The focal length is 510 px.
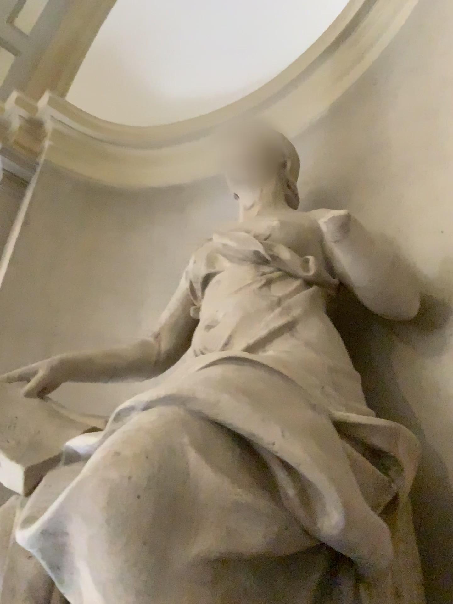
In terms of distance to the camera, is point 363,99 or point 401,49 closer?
point 401,49

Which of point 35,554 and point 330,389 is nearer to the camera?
point 35,554

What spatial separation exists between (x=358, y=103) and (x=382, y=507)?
7.94ft

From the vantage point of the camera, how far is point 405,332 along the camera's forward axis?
2.12 m

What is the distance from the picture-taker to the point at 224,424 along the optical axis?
1.08 m

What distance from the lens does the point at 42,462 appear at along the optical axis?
1.48 m

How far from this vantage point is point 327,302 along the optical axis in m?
2.39

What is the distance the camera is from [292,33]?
3.94 metres

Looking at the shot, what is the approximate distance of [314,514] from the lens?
3.41ft

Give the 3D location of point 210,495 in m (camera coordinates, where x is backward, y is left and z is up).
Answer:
(-0.98, 0.03, -0.38)

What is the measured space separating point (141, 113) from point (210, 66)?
70 cm

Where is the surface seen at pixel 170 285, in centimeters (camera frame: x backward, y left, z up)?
(-330, 38, 10)

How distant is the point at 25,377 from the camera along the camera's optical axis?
1.87m

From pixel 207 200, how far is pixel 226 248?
5.56 feet

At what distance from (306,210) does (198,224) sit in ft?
3.03

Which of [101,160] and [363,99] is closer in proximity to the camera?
[363,99]

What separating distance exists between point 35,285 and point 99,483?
2.50m

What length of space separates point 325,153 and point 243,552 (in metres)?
2.61

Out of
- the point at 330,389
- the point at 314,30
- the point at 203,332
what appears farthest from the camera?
the point at 314,30

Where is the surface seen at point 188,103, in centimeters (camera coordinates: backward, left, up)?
(-430, 33, 167)

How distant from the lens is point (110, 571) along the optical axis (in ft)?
2.96

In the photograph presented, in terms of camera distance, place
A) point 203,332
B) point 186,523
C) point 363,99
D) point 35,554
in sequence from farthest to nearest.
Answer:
point 363,99
point 203,332
point 35,554
point 186,523

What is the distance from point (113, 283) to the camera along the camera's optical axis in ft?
11.1
